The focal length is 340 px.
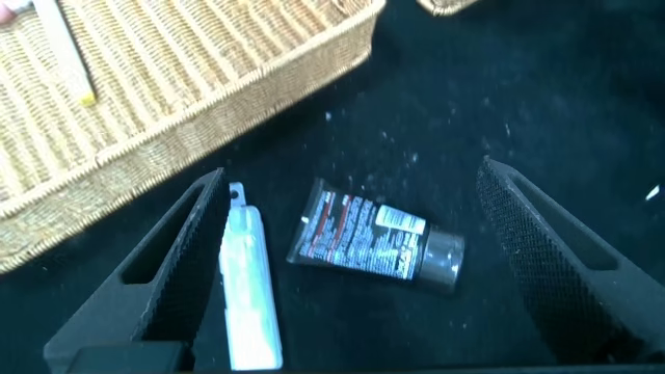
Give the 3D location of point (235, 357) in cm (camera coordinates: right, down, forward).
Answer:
(-6.5, 12.3, 23.8)

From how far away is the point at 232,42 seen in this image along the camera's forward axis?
33.4 centimetres

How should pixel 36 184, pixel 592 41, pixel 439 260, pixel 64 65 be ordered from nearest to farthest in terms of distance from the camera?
pixel 439 260 < pixel 36 184 < pixel 64 65 < pixel 592 41

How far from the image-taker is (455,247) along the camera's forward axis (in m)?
0.240

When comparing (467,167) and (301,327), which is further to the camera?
(467,167)

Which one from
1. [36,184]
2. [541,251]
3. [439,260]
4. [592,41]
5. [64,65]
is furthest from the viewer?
[592,41]

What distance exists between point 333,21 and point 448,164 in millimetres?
189

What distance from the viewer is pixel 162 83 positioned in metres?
0.314

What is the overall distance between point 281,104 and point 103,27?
0.199m

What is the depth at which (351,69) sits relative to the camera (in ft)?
1.124

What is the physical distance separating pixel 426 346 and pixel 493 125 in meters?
0.216

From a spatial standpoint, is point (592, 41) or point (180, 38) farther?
point (592, 41)

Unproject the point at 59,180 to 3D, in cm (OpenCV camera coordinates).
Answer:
(-17.2, -0.3, 21.5)

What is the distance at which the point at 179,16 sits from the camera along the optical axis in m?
0.340

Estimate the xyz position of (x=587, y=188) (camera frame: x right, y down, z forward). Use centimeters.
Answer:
(24.7, 0.3, 31.4)

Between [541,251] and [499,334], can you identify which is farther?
[499,334]

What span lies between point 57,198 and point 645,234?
480 mm

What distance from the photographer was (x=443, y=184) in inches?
12.09

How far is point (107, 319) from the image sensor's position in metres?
0.066

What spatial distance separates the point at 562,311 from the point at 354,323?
20.2 centimetres

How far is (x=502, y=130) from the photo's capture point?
330 mm

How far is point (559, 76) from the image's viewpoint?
1.168 ft

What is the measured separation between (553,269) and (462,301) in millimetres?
213
